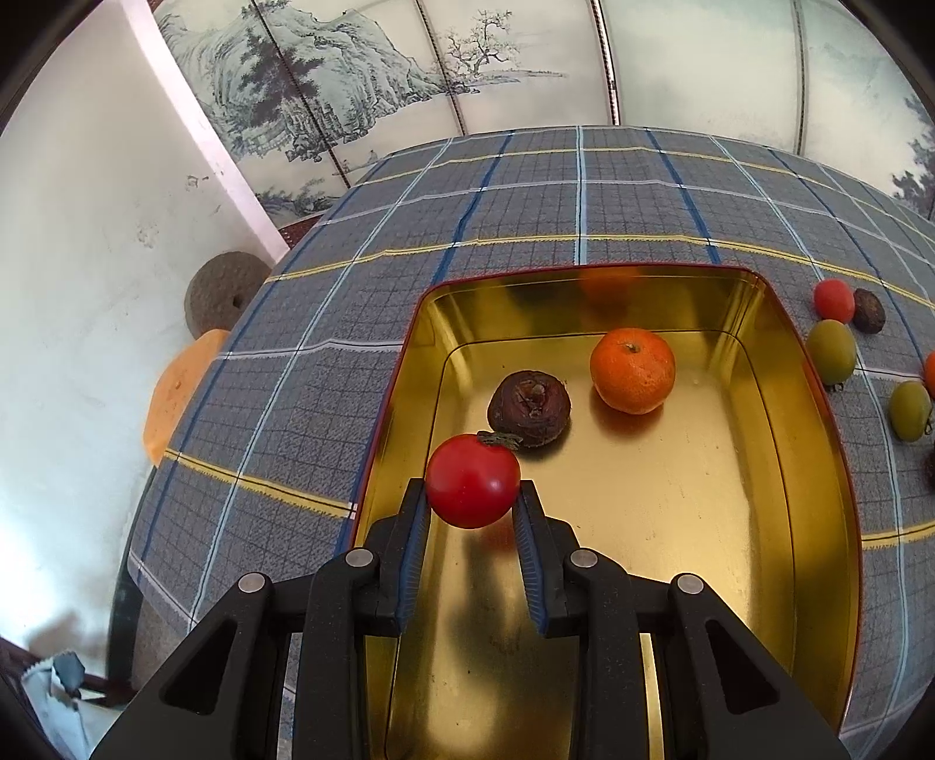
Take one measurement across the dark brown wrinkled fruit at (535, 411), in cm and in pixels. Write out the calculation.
Physical size ≈ 3.6 cm
Endpoints: (498, 385), (563, 432)
Size in the image = √((563 − 498)² + (432 − 385)²) = 80 px
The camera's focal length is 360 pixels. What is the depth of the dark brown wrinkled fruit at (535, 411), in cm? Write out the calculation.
Distance = focal length × physical size / size in the image = 360 × 3.6 / 80 = 16.2 cm
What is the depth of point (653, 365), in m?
0.138
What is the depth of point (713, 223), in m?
0.224
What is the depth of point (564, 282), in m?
0.160
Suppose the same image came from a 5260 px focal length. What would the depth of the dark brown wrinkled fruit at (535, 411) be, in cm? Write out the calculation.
Distance = focal length × physical size / size in the image = 5260 × 3.6 / 80 = 236.7 cm
